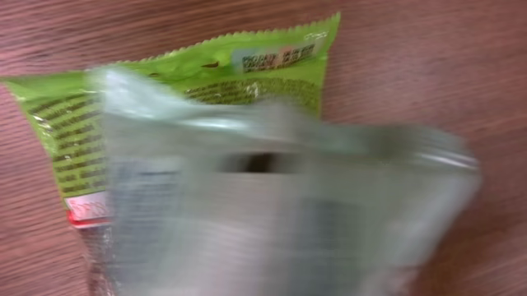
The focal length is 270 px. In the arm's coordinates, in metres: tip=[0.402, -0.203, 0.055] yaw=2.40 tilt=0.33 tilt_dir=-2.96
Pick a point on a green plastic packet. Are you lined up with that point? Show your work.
Green plastic packet: pixel (245, 65)
Spot straight below the gripper: (239, 184)
Error right in the picture ≈ 0.003 m
Error up in the picture ≈ 0.068 m
Picture right, in the arm's axes = (cos(yaw), sin(yaw)) = (cos(2.40), sin(2.40)) = (-0.737, 0.675)
Picture up, in the arm's axes = (-sin(yaw), cos(yaw)) = (-0.675, -0.737)
Move = error right × picture right + error up × picture up = 0.003 × (-0.737, 0.675) + 0.068 × (-0.675, -0.737) = (-0.048, -0.048) m
Target = tip + move = (0.402, -0.203) + (-0.048, -0.048) = (0.354, -0.251) m
Distance to move = √((-0.048)² + (-0.048)²) = 0.068 m
Lined up (within 0.02 m)? 0.068 ≥ 0.02, so no
